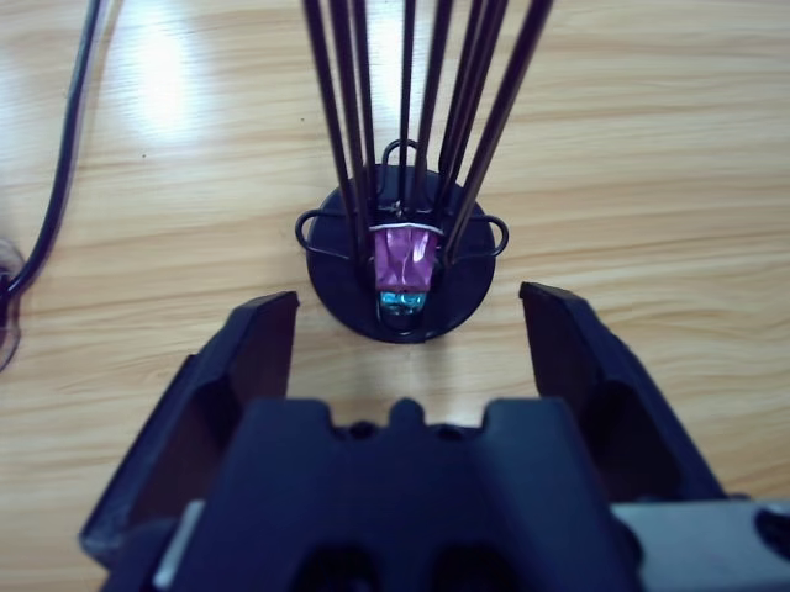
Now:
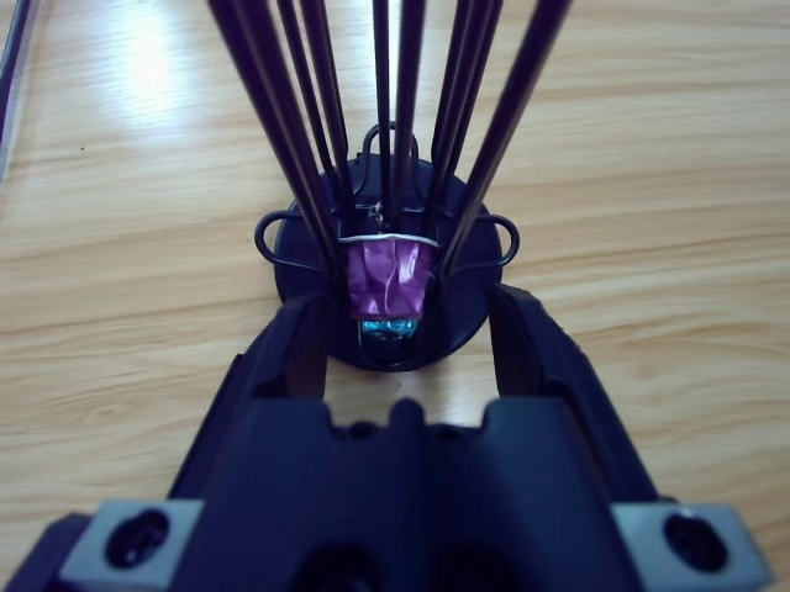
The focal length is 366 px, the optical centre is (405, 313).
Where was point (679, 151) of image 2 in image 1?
[649, 164]
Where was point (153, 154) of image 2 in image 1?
[204, 163]
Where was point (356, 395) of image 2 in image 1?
[372, 363]
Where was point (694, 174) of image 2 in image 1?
[662, 184]
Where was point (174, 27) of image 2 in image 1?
[220, 56]
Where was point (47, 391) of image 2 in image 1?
[112, 356]
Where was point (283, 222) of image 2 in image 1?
[314, 219]
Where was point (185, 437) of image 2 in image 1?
hidden
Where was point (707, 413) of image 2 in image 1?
[671, 385]
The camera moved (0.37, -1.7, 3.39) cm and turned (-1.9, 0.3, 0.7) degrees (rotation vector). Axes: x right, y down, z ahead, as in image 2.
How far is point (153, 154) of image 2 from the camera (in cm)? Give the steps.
Match in image 1: (204, 163)
Lens distortion: small
Corrected for the turn = (204, 163) rotated by (1.9, -0.3, -0.7) degrees = (197, 151)
Disparity in x = 197 - 153 = 44 px
Pixels from centre = 197 - 405 = -208 px
Depth = (focal length · move right - pixels from centre · move ahead) / disparity = (366 · 0.37 - (-208) · 3.39) / 44 = (135.42 - (-705.12)) / 44 = 840.54 / 44 = 19.1 cm
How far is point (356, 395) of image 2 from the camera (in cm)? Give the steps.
Match in image 1: (372, 363)
Lens distortion: small
Corrected for the turn = (372, 363) rotated by (1.9, -0.3, -0.7) degrees = (371, 351)
Disparity in y = 351 - 395 = -44 px
Pixels from centre = 351 - 313 = 38 px
Depth = (focal length · move down - pixels from centre · move ahead) / disparity = (366 · (-1.7) - 38 · 3.39) / (-44) = (-622.2 - 128.82) / (-44) = -751.02 / (-44) = 17.1 cm
